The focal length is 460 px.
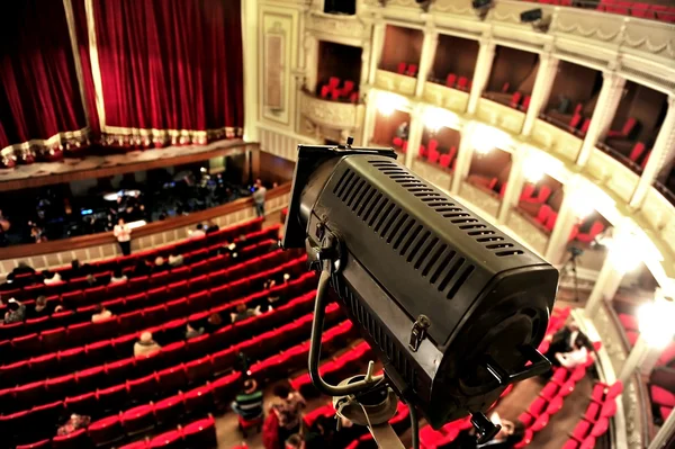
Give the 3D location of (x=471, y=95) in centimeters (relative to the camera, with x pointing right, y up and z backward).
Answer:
(319, 307, -1097)

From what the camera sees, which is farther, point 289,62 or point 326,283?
point 289,62

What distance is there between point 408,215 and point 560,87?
37.6 feet

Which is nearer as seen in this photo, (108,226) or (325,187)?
(325,187)

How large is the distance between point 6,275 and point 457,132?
11368 millimetres

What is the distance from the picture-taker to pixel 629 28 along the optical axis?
286 inches

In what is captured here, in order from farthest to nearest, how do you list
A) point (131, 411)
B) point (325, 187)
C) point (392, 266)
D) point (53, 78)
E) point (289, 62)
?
point (289, 62)
point (53, 78)
point (131, 411)
point (325, 187)
point (392, 266)

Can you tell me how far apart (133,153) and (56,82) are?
242cm

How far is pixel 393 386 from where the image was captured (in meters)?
1.36

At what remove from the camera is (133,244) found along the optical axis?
33.8ft

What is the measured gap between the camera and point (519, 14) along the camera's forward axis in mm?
9273

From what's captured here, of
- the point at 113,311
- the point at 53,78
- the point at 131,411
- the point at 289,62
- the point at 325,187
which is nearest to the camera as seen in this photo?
the point at 325,187

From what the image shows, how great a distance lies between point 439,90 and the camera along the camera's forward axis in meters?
11.7

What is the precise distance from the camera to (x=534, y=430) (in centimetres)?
603

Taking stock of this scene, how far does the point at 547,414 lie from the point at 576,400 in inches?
57.5

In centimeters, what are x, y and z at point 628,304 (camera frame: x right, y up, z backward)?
(588, -162, -937)

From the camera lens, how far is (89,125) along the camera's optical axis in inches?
470

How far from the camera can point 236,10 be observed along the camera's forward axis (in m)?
13.3

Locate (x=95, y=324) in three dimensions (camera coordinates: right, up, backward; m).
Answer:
(-3.82, -1.58, -7.30)

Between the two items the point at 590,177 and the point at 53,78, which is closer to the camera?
the point at 590,177

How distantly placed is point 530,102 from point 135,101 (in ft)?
32.6

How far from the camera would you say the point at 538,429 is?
19.8 ft

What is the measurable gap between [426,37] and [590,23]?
4.17 m
